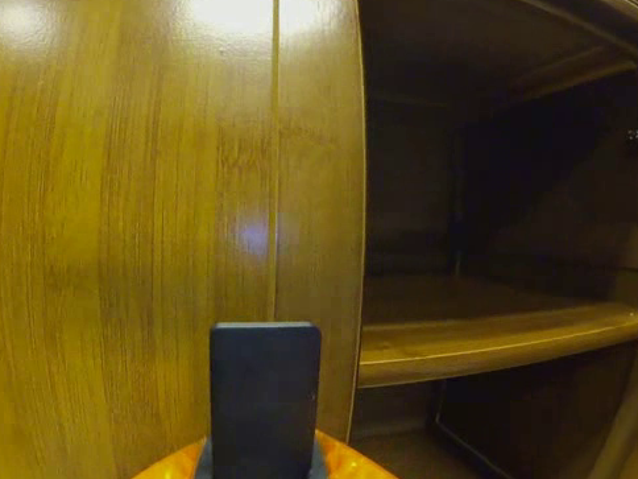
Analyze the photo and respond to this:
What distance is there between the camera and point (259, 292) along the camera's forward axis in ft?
0.467

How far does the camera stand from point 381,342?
205mm

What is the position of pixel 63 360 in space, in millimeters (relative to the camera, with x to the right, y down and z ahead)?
(-93, 52, 129)

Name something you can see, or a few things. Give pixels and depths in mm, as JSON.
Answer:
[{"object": "inner shelf", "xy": [500, 337], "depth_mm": 215}]

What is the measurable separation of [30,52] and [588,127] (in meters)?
0.418

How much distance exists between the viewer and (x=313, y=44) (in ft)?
0.469

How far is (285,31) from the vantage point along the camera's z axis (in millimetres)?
140

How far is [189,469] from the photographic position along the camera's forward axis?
105 mm

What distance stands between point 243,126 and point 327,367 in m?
0.101

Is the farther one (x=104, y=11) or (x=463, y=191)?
(x=463, y=191)

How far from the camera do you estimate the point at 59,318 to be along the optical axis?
129 millimetres

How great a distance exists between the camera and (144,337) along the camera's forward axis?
136 millimetres

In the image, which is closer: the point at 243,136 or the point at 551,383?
the point at 243,136

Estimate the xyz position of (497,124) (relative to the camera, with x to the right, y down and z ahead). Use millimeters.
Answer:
(222, -157, 466)

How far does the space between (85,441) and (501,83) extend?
17.30 inches

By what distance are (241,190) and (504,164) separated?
41.4cm

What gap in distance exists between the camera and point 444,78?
0.366 meters

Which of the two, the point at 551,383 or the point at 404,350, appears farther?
the point at 551,383
